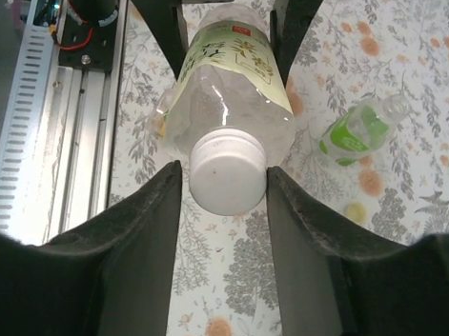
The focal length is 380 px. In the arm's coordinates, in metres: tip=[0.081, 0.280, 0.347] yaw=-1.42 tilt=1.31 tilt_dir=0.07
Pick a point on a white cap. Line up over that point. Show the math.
White cap: at (226, 175)
Going straight down, the gripper lands at: (223, 173)
Error right in the picture ≈ 0.000 m
Error up in the picture ≈ -0.003 m
Picture right, in the arm's axes = (cos(yaw), sin(yaw)) = (cos(-1.42), sin(-1.42)) = (0.150, -0.989)
Picture up, in the arm's axes = (-sin(yaw), cos(yaw)) = (0.989, 0.150)
Move = error right × picture right + error up × picture up = 0.000 × (0.150, -0.989) + (-0.003) × (0.989, 0.150) = (-0.003, 0.000) m
Goal = tip + move = (0.081, 0.280) + (-0.003, 0.000) = (0.078, 0.280) m
Distance to move = √((-0.003)² + 0.000²) = 0.003 m
Lined up before the move (within 0.02 m)? 0.003 < 0.02, so yes
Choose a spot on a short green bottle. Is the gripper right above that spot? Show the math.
Short green bottle: at (355, 131)
Going straight down, the gripper lands at: (223, 173)
Error right in the picture ≈ 0.240 m
Error up in the picture ≈ 0.148 m
Picture right, in the arm's axes = (cos(yaw), sin(yaw)) = (cos(-1.42), sin(-1.42)) = (0.150, -0.989)
Picture up, in the arm's axes = (-sin(yaw), cos(yaw)) = (0.989, 0.150)
Move = error right × picture right + error up × picture up = 0.240 × (0.150, -0.989) + 0.148 × (0.989, 0.150) = (0.182, -0.215) m
Goal = tip + move = (0.081, 0.280) + (0.182, -0.215) = (0.263, 0.065) m
Distance to move = √(0.182² + (-0.215)²) = 0.282 m
Lined up (within 0.02 m)? 0.282 ≥ 0.02, so no
